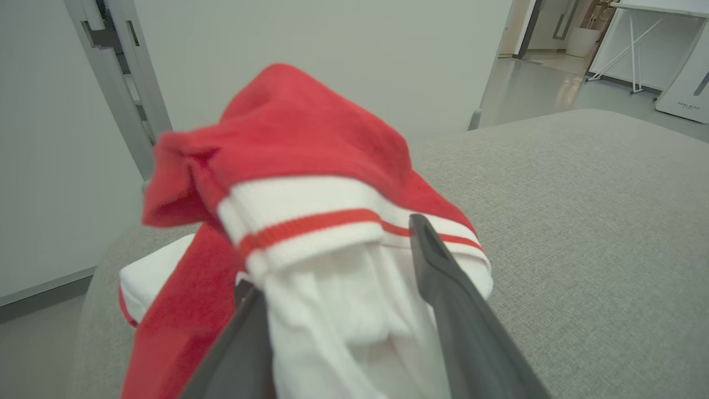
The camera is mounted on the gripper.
(1) I'm trying to figure out how much farther back point [304, 52] is than point [195, 276]. Any idea? Tell me briefly.
Solution: by 42.2 cm
(2) I'm trying to figure out how much farther back point [421, 116] is than point [65, 300]. Any idea? Tell me briefly.
Solution: by 29.3 cm
(3) I'm trying to figure out how much farther back point [491, 146] is than point [494, 174]. Any idea? Tell me briefly.
Solution: by 6.7 cm
(4) Guess how far point [112, 213] is from the lens. Tell me briefly.
Solution: Somewhere near 50.0 cm.
